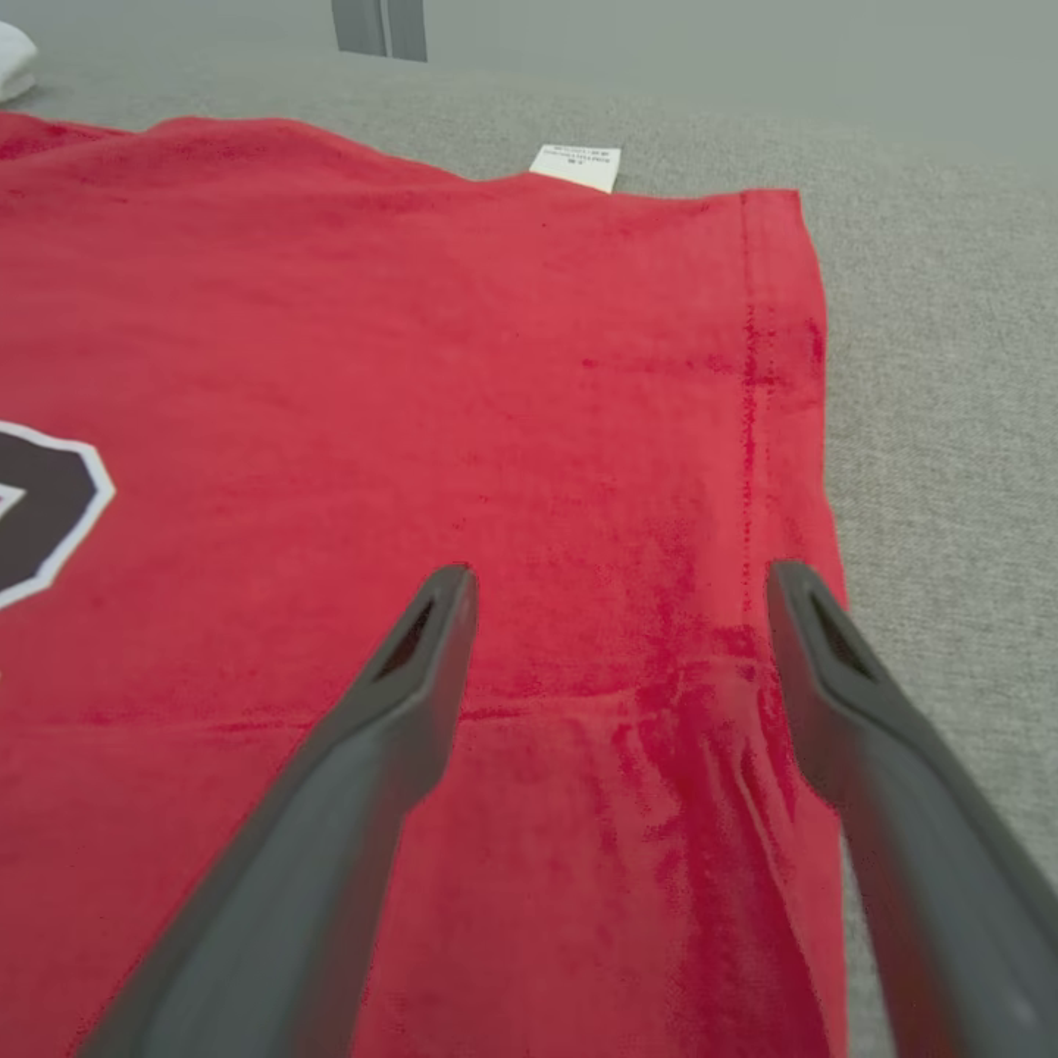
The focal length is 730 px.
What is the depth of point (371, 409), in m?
0.16
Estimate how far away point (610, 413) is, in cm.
16.4
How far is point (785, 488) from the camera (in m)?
0.15
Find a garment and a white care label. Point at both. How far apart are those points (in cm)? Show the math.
Garment: pixel (204, 369), depth ≈ 16.6 cm
White care label: pixel (576, 163), depth ≈ 23.5 cm
Offset across the image ≈ 11.8 cm
Depth offset = 23.5 - 16.6 = 6.9 cm
Distance = √(offset across the image² + depth offset²) = √(11.8² + 6.9²) = 13.7 cm
